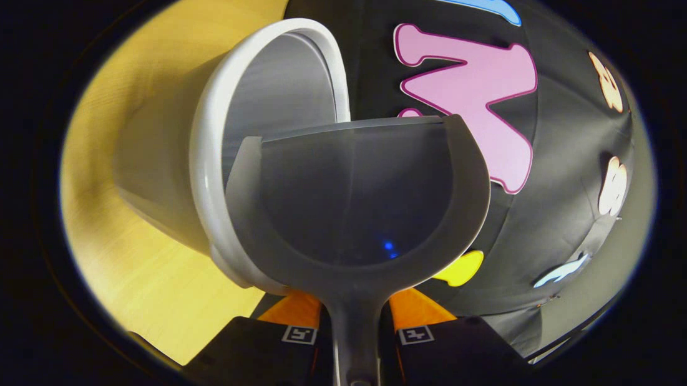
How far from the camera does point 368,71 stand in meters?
0.285

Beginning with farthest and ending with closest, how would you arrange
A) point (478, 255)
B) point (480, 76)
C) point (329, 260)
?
point (478, 255), point (480, 76), point (329, 260)

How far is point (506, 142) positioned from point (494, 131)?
32mm

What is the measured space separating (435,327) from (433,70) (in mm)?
367

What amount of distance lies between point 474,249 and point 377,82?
42.1 cm

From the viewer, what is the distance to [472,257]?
35.6 cm

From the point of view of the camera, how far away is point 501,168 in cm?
26.7

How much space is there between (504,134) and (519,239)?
26.6cm

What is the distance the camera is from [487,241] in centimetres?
33.0

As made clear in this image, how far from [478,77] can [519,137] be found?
139 millimetres

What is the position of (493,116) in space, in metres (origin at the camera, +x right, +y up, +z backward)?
(0.250, 0.145, -0.242)

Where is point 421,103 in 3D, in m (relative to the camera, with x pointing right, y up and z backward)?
(0.125, 0.165, -0.277)

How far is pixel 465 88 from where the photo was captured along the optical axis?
0.790ft

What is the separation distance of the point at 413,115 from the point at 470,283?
1.581ft

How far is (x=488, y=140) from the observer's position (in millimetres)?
260

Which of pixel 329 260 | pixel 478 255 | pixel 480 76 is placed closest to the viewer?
pixel 329 260

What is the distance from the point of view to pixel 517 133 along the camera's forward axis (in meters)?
0.235

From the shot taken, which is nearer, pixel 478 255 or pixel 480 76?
pixel 480 76

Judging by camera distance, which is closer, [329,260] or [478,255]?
[329,260]

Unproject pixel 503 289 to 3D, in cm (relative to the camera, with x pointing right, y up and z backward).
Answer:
(46.2, -33.0, -37.6)

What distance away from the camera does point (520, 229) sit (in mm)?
294

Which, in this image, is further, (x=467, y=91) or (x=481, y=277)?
(x=481, y=277)

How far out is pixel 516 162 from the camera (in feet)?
0.832
